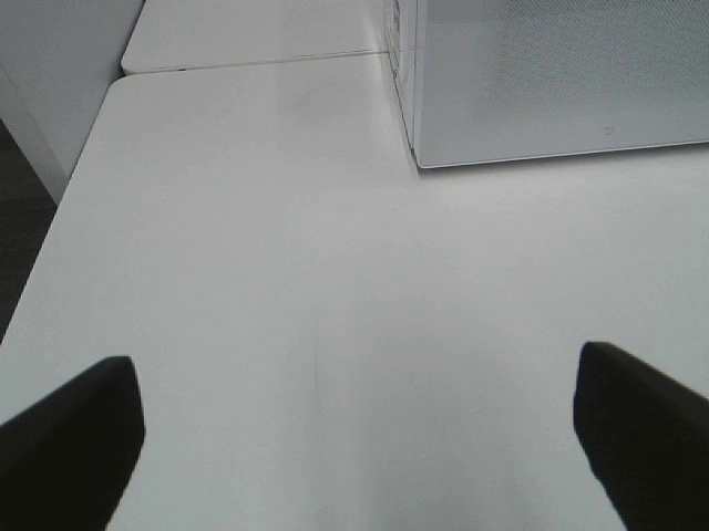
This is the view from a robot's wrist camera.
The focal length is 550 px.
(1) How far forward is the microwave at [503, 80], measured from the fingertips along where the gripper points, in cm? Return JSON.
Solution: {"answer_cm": 38}
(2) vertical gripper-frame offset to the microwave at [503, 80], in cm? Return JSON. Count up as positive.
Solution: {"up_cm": 4}
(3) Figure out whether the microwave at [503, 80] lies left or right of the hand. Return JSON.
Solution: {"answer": "right"}
